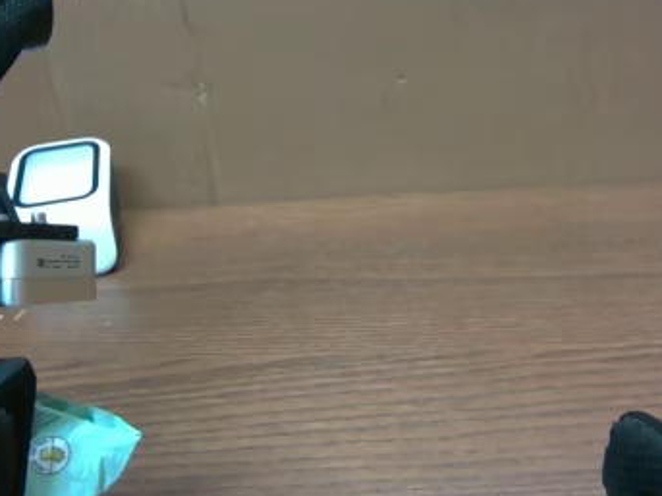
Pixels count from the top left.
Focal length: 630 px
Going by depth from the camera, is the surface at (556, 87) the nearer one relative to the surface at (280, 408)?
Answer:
No
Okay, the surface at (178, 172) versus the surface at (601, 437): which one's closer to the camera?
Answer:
The surface at (601, 437)
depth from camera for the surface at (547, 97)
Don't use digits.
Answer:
Twenty-three inches
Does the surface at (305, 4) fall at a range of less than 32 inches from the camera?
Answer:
Yes
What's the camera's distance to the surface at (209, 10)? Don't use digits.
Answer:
Twenty-two inches
